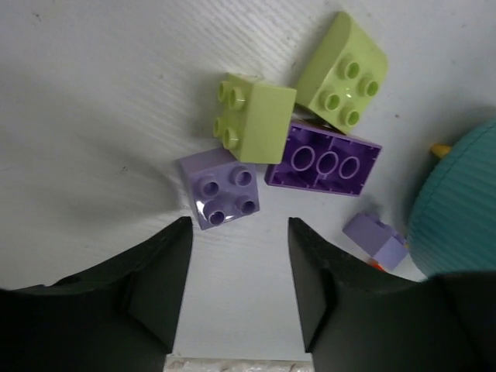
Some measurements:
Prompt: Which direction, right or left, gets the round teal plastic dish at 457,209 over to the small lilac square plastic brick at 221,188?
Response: Left

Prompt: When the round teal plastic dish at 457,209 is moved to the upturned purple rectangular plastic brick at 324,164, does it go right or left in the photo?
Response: Left

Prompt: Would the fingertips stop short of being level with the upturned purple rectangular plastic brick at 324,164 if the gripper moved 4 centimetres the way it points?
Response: No

